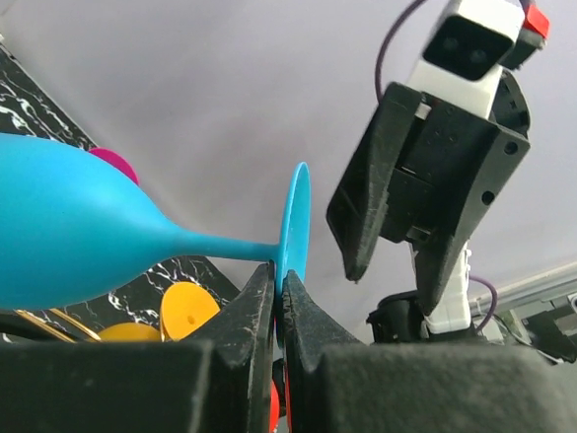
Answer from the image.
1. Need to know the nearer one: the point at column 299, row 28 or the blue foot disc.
The blue foot disc.
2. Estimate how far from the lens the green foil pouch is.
I can't tell, because I don't see any green foil pouch.
